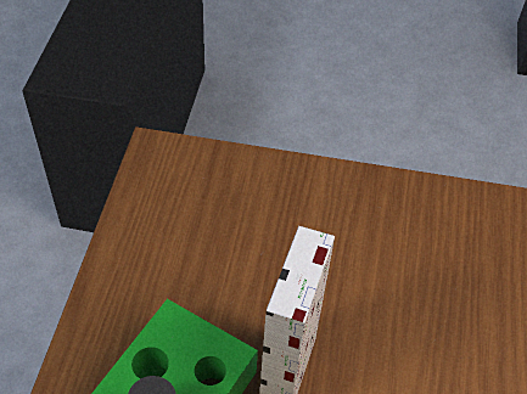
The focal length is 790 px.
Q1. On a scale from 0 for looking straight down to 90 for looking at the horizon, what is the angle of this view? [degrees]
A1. 39

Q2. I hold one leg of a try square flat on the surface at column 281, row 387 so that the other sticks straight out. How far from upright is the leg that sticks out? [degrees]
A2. 90

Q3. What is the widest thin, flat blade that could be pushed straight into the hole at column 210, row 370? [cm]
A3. 3.8

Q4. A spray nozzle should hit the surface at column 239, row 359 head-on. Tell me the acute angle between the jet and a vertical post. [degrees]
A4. 0

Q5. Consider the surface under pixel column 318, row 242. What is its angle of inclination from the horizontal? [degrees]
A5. 0

